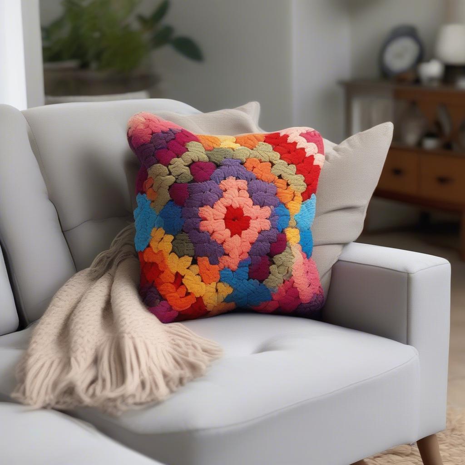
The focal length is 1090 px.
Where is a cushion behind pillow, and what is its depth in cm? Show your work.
Position in the image: (347, 193)
Edge pixels: (324, 294), (378, 125)
Span in the image = sqrt((378 - 324)^2 + (294 - 125)^2) = 177 px
Physical span ≈ 40.8 cm
Depth = focal length * physical span / span in the image = 1090 * 40.8 / 177 = 251.3 cm
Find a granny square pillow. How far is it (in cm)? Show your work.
Position in the image: (226, 220)
Edge pixels: (144, 112), (296, 315)
Span in the image = sqrt((296 - 144)^2 + (315 - 112)^2) = 254 px
Physical span ≈ 55.1 cm
Depth = focal length * physical span / span in the image = 1090 * 55.1 / 254 = 236.5 cm
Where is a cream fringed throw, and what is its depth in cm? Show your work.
Position in the image: (107, 342)
Edge pixels: (17, 368), (213, 342)
Span in the image = sqrt((213 - 17)^2 + (368 - 342)^2) = 198 px
Physical span ≈ 38.6 cm
Depth = focal length * physical span / span in the image = 1090 * 38.6 / 198 = 212.5 cm
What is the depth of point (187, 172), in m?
2.33
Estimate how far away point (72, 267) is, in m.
2.54
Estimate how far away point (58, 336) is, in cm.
223.1
